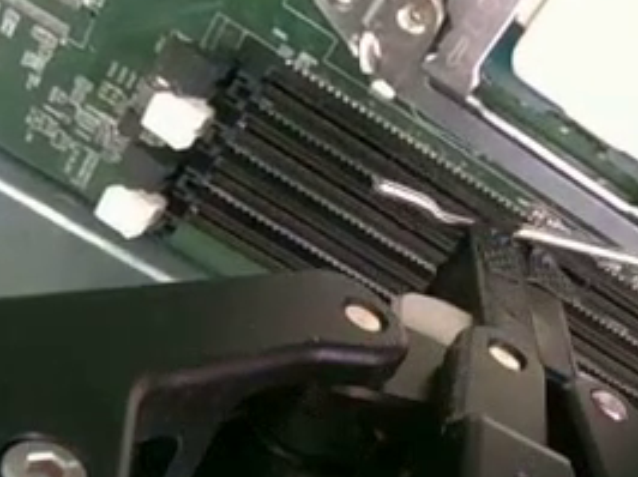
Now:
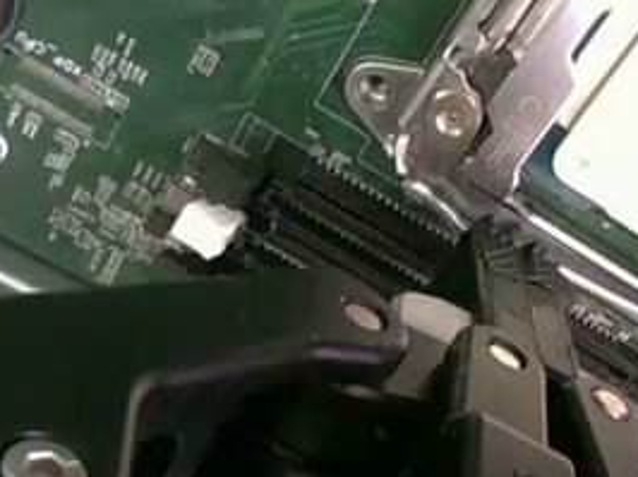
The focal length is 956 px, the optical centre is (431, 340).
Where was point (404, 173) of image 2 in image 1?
[368, 73]
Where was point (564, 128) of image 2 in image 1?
[522, 25]
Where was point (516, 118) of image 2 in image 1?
[476, 15]
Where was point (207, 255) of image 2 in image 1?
[177, 146]
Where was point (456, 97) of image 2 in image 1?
out of view
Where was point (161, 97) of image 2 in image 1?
out of view
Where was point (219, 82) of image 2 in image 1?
out of view
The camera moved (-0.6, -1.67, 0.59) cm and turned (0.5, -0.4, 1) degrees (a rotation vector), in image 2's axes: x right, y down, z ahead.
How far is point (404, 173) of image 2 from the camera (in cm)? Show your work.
In image 1: (368, 73)
Lens distortion: small
Corrected for the turn = (368, 73) rotated by (-0.5, 0.4, -1) degrees = (370, 83)
Shift in y = 83 - 173 = -90 px
Pixels from centre = 83 - 340 = -257 px
Depth = (focal length × move down - pixels from centre × move ahead) / shift = (956 × (-1.67) - (-257) × 0.59) / (-90) = (-1596.52 - (-151.63)) / (-90) = -1444.89 / (-90) = 16.1 cm
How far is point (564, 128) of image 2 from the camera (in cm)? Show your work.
In image 1: (522, 25)
Lens distortion: small
Corrected for the turn = (522, 25) rotated by (-0.5, 0.4, -1) degrees = (523, 32)
Shift in y = 32 - 128 = -96 px
Pixels from centre = 32 - 340 = -308 px
Depth = (focal length × move down - pixels from centre × move ahead) / shift = (956 × (-1.67) - (-308) × 0.59) / (-96) = (-1596.52 - (-181.72)) / (-96) = -1414.8 / (-96) = 14.7 cm
